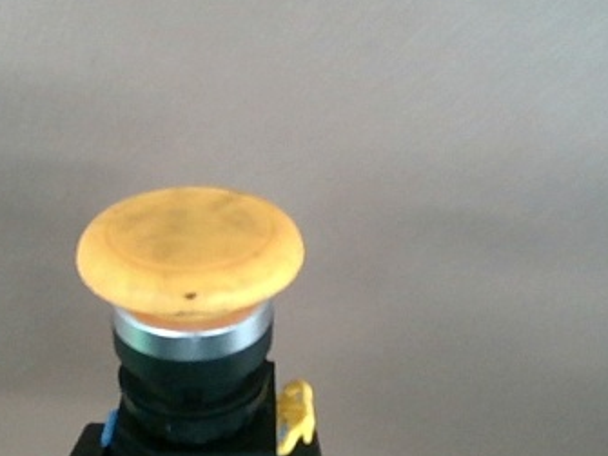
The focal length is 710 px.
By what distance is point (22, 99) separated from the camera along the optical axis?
0.224 m

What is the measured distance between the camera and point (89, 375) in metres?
0.246

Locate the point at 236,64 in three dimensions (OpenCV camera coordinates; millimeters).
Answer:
(-22, -53, 230)

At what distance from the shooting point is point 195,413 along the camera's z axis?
0.126 metres

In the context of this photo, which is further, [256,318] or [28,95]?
[28,95]

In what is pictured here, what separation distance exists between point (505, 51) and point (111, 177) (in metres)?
0.137

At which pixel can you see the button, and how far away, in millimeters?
(191, 318), 115 millimeters

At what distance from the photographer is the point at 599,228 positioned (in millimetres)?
253

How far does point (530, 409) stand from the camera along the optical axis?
0.265m

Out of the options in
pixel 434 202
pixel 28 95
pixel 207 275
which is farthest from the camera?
pixel 434 202

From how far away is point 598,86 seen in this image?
0.798ft

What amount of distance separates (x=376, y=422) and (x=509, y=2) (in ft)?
0.498

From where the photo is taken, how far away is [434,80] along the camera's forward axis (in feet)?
0.778

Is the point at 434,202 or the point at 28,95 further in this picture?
the point at 434,202

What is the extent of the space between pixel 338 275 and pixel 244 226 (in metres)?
0.125

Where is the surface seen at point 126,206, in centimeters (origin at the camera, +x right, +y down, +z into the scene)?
(-3.4, -0.4, 13.0)

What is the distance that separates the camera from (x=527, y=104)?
0.242 meters

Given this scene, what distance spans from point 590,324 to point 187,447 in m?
0.181
